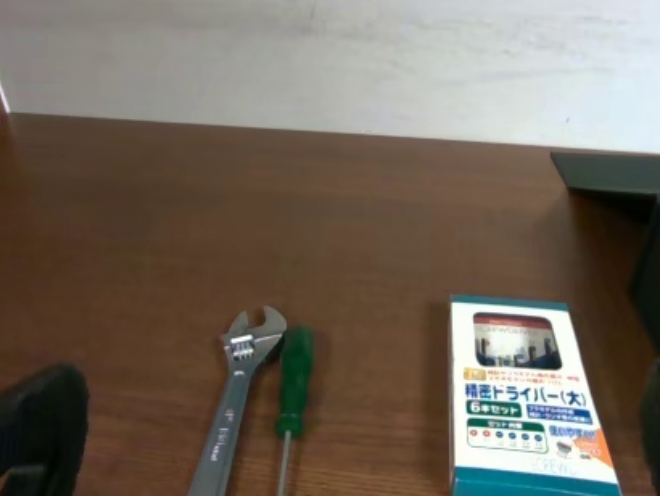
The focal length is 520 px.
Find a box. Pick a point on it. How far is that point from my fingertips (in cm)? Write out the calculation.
Where the fingertips would meet: pixel (375, 392), depth ≈ 9.5 cm
Box: pixel (527, 434), depth ≈ 25.6 cm
Forward = object depth - fingertip depth = 25.6 - 9.5 = 16.1 cm
Right of the fingertips ≈ 7.3 cm
Down from the fingertips ≈ 7.8 cm
Straight-line distance = √(forward² + right² + down²) = √(16.1² + 7.3² + 7.8²) = 19.3 cm
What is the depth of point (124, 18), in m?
0.586
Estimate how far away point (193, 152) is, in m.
0.575
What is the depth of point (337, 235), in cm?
43.9
